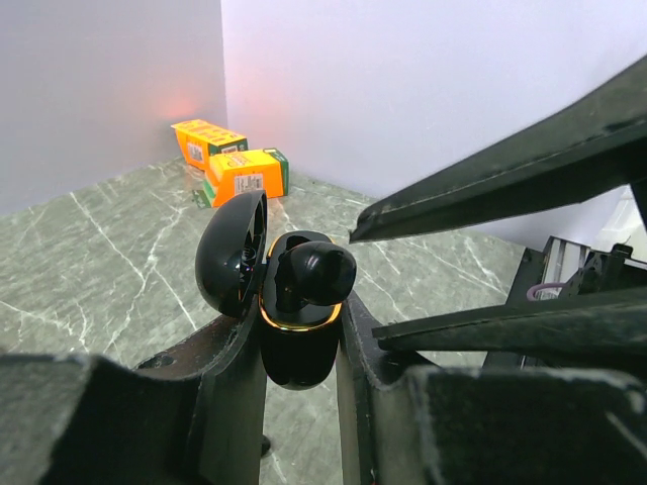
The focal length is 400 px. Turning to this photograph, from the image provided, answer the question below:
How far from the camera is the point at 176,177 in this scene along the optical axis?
0.760 meters

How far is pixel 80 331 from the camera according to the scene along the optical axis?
426mm

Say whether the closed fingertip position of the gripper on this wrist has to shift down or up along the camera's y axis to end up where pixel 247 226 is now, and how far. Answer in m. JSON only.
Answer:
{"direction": "up", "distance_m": 0.022}

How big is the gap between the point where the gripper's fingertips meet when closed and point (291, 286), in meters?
0.051

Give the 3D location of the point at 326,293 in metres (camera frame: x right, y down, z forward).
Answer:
(0.001, 0.012, 0.098)

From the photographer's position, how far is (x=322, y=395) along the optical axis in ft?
1.244

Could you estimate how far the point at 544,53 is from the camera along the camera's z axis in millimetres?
540

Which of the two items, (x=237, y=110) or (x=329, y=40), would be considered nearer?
(x=329, y=40)

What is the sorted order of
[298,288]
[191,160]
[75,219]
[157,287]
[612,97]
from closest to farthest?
[612,97] < [298,288] < [157,287] < [75,219] < [191,160]

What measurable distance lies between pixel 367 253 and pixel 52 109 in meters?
0.545

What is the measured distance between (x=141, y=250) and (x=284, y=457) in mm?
364

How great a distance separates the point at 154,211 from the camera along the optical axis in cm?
64.9

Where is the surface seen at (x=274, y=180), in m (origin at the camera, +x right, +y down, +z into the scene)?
(-0.084, -0.113, 0.694)

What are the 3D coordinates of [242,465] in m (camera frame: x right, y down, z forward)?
(-0.018, 0.049, 0.086)

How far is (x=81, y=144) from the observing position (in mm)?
678

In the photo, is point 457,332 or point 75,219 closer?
point 457,332

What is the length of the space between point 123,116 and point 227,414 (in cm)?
78.5

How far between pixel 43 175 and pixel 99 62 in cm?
21.0

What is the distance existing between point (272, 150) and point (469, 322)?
690mm

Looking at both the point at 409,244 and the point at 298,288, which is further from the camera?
the point at 409,244

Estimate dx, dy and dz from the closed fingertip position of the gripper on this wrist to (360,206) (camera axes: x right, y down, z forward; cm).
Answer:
(7.4, -8.6, 55.9)

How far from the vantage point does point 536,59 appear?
21.55 inches

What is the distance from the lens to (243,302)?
10.0cm

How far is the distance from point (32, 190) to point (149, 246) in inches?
9.89

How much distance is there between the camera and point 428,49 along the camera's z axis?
2.026ft

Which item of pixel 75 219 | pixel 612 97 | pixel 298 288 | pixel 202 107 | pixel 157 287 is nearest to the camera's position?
pixel 612 97

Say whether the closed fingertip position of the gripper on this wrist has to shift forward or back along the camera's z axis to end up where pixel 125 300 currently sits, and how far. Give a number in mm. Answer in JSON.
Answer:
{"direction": "forward", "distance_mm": 322}
